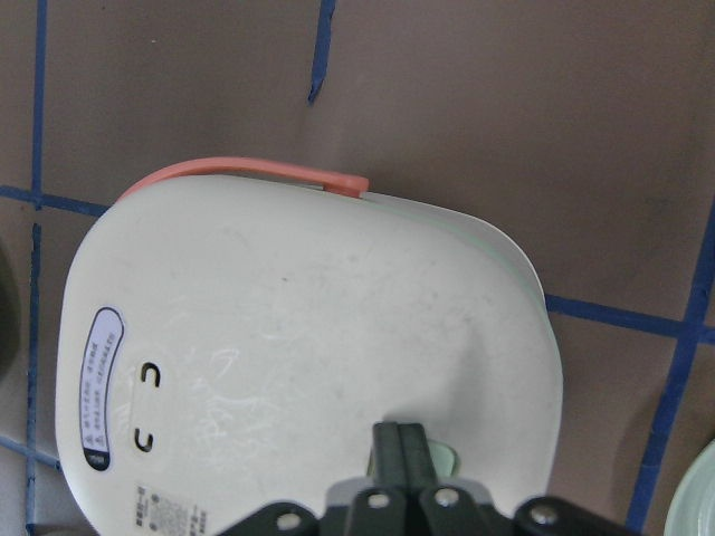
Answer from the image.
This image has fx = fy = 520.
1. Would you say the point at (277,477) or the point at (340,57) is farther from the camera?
The point at (340,57).
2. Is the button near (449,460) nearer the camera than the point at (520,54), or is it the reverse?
The button near (449,460).
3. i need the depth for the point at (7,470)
494 mm.
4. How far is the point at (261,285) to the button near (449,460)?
77 mm.
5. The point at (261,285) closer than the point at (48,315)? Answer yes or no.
Yes.
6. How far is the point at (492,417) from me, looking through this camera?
147 mm.
